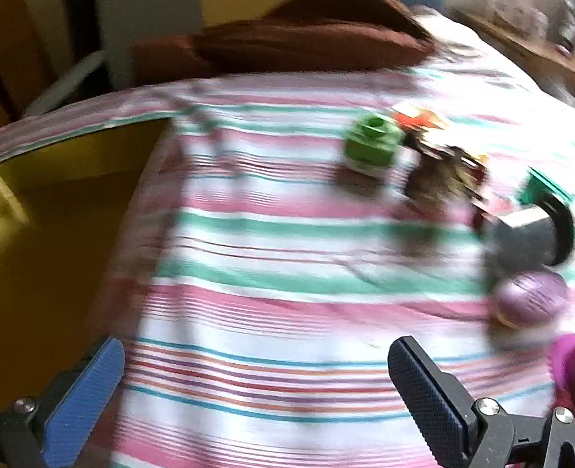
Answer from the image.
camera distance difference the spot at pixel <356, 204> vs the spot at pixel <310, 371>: 9 centimeters
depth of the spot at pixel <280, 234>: 22 centimeters
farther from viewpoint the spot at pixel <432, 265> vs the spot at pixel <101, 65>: the spot at pixel <101, 65>
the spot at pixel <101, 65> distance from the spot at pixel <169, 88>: 71 centimeters
